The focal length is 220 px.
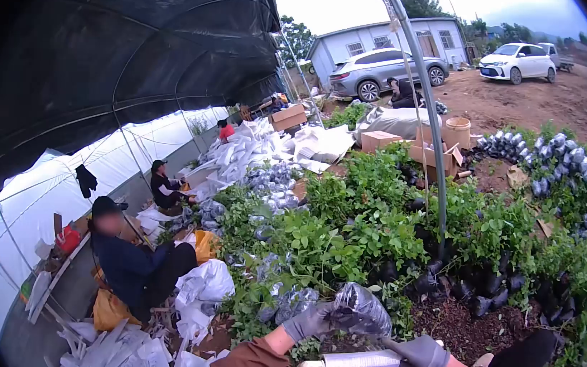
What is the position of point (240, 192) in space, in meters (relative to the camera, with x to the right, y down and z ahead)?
(-0.488, 0.077, 2.009)

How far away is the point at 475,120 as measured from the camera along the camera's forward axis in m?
2.039

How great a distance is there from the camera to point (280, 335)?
0.362 meters

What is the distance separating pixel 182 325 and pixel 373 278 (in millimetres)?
1112

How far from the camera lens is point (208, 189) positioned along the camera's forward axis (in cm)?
278.7

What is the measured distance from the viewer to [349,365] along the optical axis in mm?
267

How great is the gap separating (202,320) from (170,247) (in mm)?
480

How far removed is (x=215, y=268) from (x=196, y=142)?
15.704 ft

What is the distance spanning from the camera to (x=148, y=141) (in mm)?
3628

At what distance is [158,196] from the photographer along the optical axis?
2.865m

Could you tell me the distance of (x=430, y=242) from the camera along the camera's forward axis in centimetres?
88.5

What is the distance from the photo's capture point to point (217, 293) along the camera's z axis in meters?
1.106

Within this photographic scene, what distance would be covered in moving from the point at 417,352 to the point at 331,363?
0.164m

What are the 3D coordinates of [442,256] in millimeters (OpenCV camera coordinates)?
(690, 327, 810)

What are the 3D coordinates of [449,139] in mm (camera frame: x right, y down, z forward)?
(1439, -446, 1650)

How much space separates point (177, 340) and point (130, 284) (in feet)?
1.382

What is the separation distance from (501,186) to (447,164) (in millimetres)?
586

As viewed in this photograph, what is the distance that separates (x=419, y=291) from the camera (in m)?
0.757
